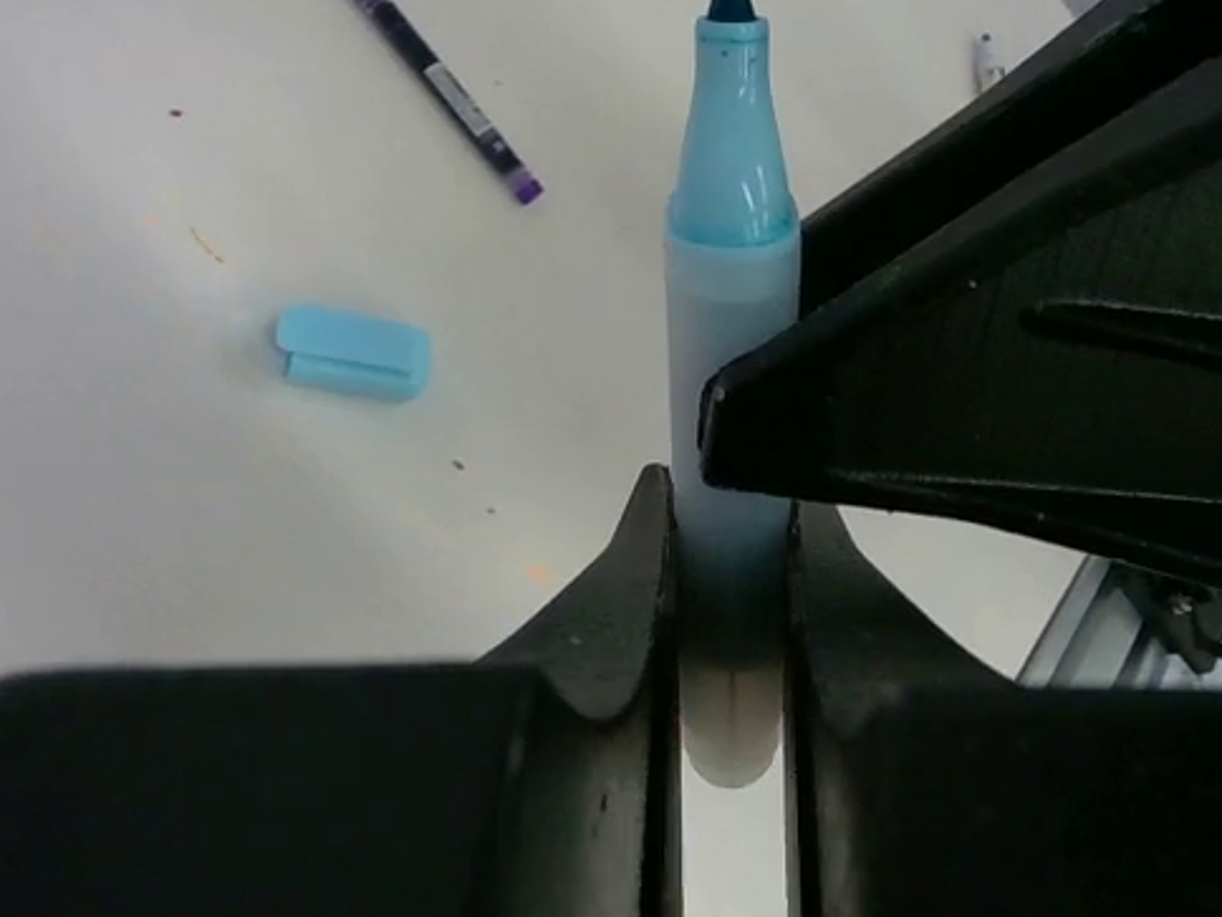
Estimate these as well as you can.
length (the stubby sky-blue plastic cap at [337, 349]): 0.045 m.
